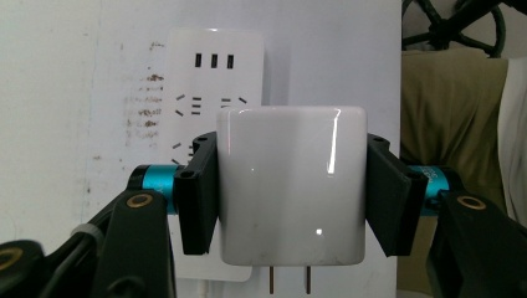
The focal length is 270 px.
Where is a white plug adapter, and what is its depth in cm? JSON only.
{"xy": [291, 148], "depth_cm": 7.5}
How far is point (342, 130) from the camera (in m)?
0.075
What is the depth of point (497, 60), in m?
0.380
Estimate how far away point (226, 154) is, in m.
0.076
